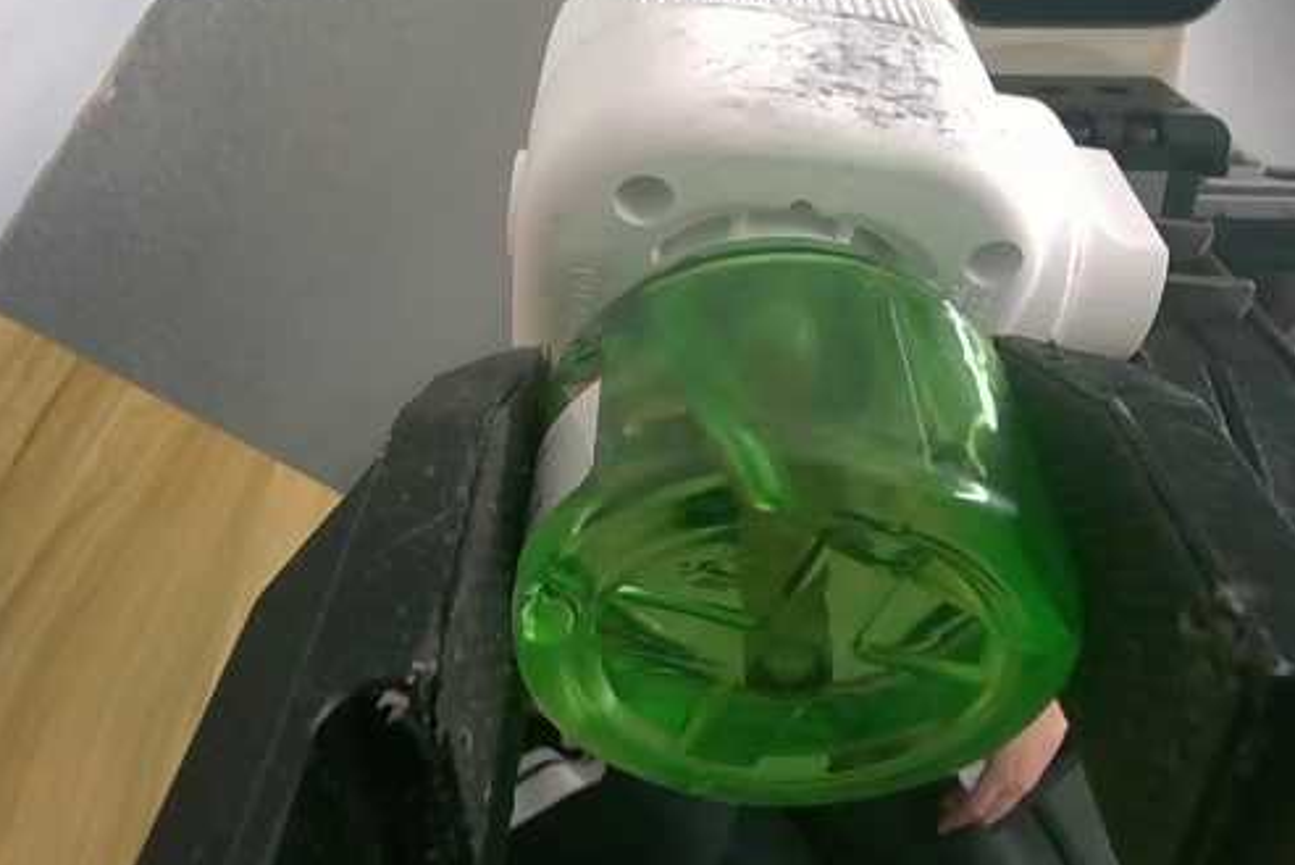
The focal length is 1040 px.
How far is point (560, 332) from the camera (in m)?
0.103
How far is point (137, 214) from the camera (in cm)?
63.4
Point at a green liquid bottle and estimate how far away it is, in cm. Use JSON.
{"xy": [791, 561], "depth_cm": 7.3}
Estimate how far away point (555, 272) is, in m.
0.099
